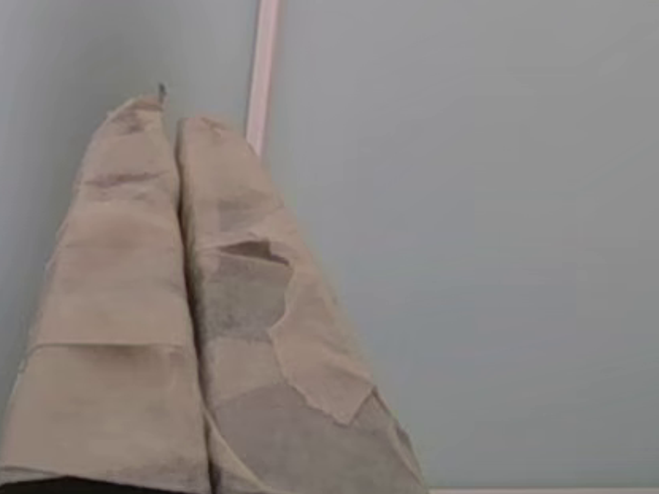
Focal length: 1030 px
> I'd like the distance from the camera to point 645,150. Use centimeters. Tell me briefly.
Depth: 74.9 cm.
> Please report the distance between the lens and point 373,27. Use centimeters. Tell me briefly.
It's roughly 66.2 cm from the lens.
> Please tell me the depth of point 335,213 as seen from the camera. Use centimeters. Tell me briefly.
Roughly 73.4 cm.
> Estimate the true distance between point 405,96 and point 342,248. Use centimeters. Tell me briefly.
My estimate is 12.0 cm.
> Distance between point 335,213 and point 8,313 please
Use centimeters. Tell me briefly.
My estimate is 24.5 cm.
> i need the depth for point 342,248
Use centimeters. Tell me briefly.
About 74.9 cm from the camera.
